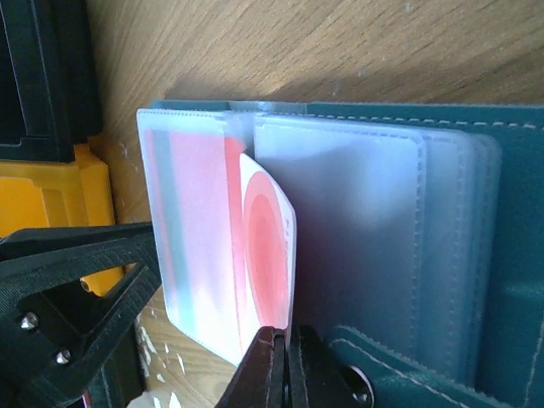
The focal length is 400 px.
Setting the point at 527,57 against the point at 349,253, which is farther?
the point at 349,253

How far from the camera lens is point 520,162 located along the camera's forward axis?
63mm

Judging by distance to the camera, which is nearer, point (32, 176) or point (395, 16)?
point (395, 16)

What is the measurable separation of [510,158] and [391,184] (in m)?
0.02

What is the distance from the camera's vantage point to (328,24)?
3.58 inches

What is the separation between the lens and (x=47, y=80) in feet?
0.73

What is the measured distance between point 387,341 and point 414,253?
22 mm

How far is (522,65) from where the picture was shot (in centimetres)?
6.0

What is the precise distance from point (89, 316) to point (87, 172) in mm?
112

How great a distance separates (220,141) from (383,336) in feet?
0.24

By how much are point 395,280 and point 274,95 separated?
0.06 meters

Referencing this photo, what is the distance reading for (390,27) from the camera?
0.08m

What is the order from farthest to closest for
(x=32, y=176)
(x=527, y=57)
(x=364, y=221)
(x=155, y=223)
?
(x=32, y=176) → (x=155, y=223) → (x=364, y=221) → (x=527, y=57)

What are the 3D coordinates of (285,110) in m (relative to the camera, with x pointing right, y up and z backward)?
(0.004, 0.025, -0.109)

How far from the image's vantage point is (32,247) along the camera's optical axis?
7.21 inches

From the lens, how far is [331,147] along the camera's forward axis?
3.36 inches

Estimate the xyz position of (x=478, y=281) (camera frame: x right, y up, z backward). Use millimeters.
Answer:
(37, -14, -68)

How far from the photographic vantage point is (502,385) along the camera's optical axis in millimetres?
71

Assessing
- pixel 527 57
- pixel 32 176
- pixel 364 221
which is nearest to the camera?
pixel 527 57

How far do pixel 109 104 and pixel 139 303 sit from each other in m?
0.13

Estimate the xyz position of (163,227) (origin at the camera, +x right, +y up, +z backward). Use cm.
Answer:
(-4.5, -1.0, -16.6)

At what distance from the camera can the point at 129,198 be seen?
25.8cm

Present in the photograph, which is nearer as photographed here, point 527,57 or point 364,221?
point 527,57
